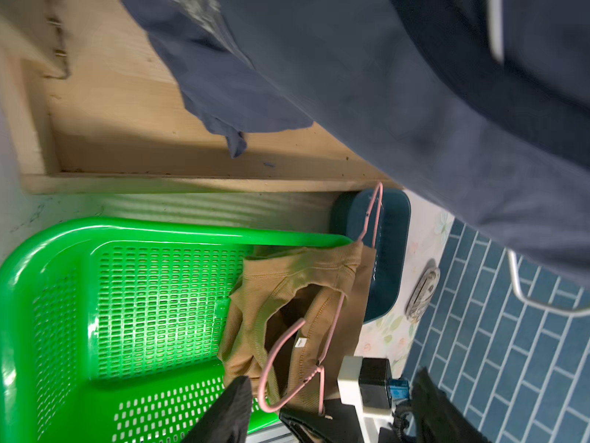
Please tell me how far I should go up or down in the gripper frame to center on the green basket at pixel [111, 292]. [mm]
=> 97 mm down.
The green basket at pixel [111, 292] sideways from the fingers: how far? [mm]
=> 257 mm to the left.
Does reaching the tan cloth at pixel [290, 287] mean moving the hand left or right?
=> Left.
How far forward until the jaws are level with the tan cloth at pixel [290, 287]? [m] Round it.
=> 0.19 m.
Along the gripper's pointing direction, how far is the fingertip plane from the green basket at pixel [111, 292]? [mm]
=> 170 mm.
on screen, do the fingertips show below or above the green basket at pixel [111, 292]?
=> Below.
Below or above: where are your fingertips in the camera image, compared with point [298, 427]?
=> Above.
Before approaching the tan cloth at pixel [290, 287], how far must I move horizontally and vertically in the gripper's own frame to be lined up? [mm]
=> 49 mm to the left / 101 mm down.
